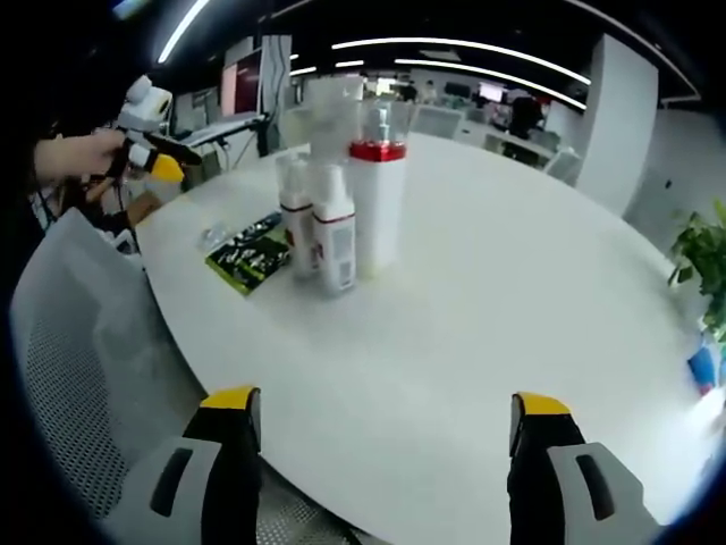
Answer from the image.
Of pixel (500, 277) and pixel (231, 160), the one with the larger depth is pixel (231, 160).
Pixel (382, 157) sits 15.8 centimetres from the camera.
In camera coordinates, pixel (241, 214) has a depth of 33.9 centimetres.
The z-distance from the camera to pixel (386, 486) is 11.0 centimetres.
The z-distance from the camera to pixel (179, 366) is 15.5 centimetres.
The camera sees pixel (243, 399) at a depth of 8.0 centimetres.
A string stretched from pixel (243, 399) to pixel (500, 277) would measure 27.4 centimetres.
